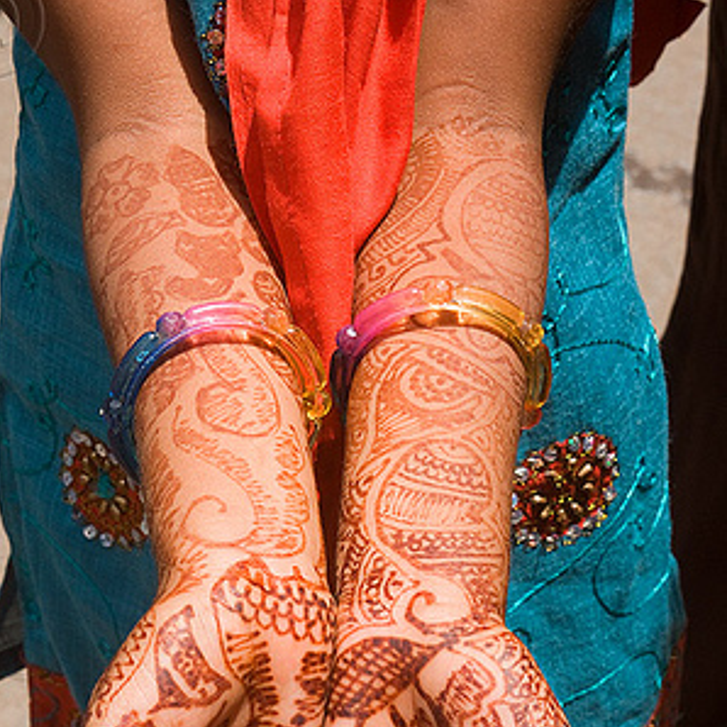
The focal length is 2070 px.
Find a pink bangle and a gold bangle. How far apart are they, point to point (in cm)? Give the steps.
Pink bangle: at (447, 315), depth ≈ 69.3 cm
Gold bangle: at (201, 335), depth ≈ 67.9 cm
Gap in the image plane ≈ 8.2 cm
Depth gap = 69.3 - 67.9 = 1.4 cm
Total distance = sqrt(gap in the image plane^2 + depth gap^2) = sqrt(8.2^2 + 1.4^2) = 8.3 cm
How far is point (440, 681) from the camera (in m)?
0.66
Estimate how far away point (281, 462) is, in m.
0.68
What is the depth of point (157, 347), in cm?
67.6
